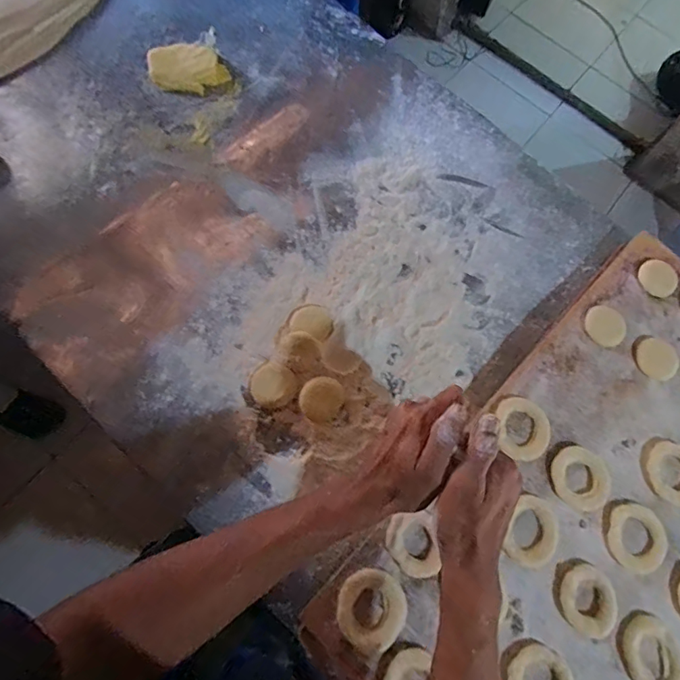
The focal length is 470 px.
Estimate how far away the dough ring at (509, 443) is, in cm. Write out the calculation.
Edges: (521, 397), (521, 462)
Actual size ≈ 7.0 cm
Size in pixels = 462 - 397 = 65 px
Depth = focal length * actual size / size in pixels = 470 * 7.0 / 65 = 50.6 cm
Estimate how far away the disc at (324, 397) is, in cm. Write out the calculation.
Edges: (322, 376), (321, 424)
Actual size ≈ 5.4 cm
Size in pixels = sqrt((322 - 321)^2 + (424 - 376)^2) = 48 px
Depth = focal length * actual size / size in pixels = 470 * 5.4 / 48 = 52.9 cm
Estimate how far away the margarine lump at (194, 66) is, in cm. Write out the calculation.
Edges: (148, 73), (230, 73)
Actual size ≈ 11.3 cm
Size in pixels = 230 - 148 = 82 px
Depth = focal length * actual size / size in pixels = 470 * 11.3 / 82 = 64.8 cm
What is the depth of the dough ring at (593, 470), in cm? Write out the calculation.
Edges: (579, 446), (579, 511)
Actual size ≈ 6.8 cm
Size in pixels = 511 - 446 = 65 px
Depth = focal length * actual size / size in pixels = 470 * 6.8 / 65 = 49.2 cm
